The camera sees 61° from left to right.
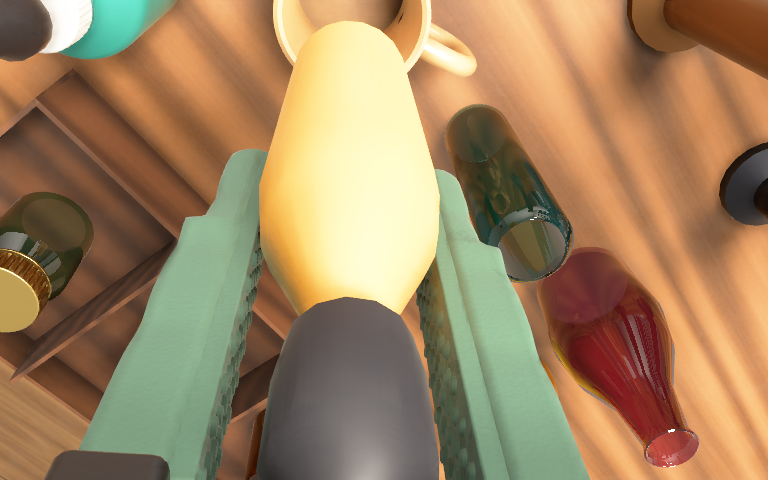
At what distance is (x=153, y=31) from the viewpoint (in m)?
0.379

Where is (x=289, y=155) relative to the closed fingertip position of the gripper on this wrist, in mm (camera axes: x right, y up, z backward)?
(-7, 2, 50)

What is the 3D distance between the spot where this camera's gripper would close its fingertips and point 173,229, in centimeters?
24.3

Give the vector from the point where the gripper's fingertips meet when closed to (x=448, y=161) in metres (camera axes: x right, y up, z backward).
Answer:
(0.053, 0.039, -0.263)

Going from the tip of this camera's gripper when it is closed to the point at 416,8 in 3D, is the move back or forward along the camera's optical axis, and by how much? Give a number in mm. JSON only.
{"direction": "forward", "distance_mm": 153}

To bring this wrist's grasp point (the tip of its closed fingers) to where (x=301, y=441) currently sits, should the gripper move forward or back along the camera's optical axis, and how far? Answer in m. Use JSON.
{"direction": "back", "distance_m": 0.101}

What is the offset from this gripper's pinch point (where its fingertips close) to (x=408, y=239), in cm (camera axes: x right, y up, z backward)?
(1.4, -1.3, 6.2)

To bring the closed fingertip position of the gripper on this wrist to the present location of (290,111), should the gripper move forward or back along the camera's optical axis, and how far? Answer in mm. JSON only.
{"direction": "back", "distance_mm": 28}

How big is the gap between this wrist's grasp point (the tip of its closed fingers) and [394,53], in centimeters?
4.8

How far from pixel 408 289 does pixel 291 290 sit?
1.8 cm

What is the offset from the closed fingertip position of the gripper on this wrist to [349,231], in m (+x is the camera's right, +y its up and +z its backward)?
(0.005, -0.012, 0.068)

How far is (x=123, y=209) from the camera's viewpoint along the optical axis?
1.418 ft

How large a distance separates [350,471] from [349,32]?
147mm

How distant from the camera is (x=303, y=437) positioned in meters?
0.066

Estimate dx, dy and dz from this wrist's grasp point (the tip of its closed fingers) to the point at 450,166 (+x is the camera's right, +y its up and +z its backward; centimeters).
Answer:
(5.4, 3.6, -26.5)

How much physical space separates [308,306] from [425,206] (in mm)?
30

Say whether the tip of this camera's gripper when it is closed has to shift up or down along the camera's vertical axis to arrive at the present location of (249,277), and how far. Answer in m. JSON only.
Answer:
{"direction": "down", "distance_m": 0.019}

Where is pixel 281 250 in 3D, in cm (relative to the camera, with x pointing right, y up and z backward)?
(-1.7, -0.2, -10.6)

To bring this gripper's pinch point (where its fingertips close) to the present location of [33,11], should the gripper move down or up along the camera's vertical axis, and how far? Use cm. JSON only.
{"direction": "up", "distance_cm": 6.6}

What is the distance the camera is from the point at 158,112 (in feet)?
1.324
